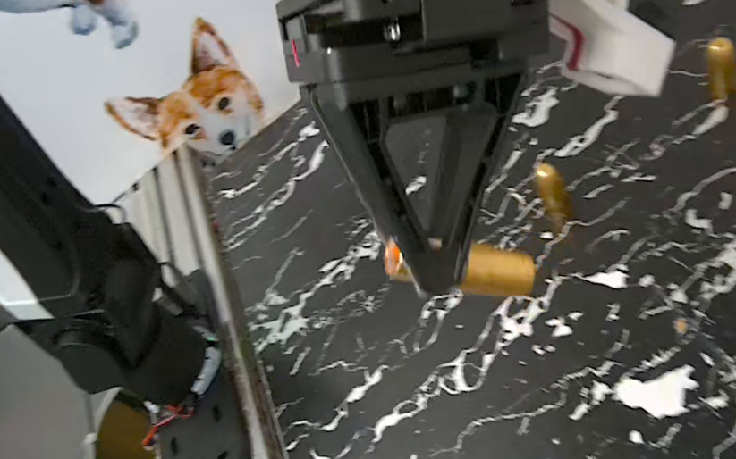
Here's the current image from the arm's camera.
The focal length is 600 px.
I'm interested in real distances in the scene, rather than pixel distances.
Question: Can you measure the point at (99, 85) to the point at (587, 414)?
Answer: About 60 cm

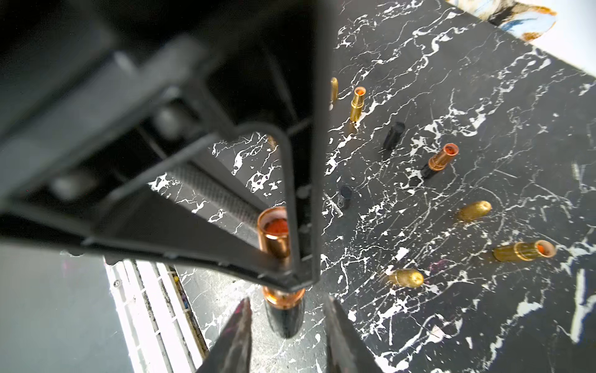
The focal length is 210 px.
Question: Can you measure the point at (239, 318) to the point at (431, 47)?
Answer: About 53 cm

